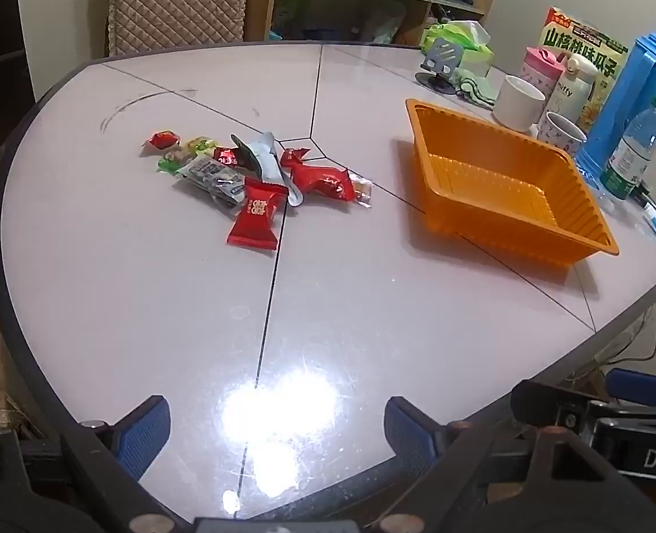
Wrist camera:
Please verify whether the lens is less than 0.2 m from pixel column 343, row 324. nope
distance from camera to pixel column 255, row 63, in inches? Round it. The z-distance from the camera to pixel column 255, row 63 is 27 in.
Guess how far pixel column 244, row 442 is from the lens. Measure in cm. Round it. Seen from the camera, pixel column 244, row 442 lies at a depth of 29 cm.
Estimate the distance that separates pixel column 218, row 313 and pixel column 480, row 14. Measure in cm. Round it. distance from pixel column 218, row 313 to pixel column 480, row 14 is roughly 169 cm
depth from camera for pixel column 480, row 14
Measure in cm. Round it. Along the camera's viewing axis, pixel column 480, row 14 is 144 cm out.
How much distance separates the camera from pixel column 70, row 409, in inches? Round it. From where the picture was taken, pixel column 70, row 409 is about 10 in away.
